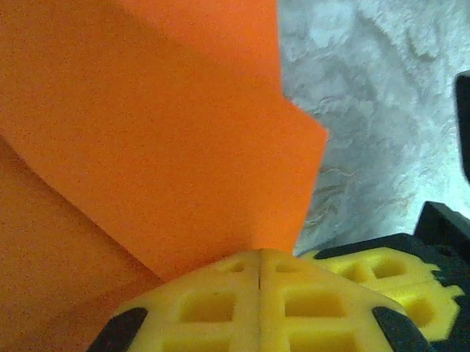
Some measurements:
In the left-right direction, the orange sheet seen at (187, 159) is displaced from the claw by 1.5 centimeters left.
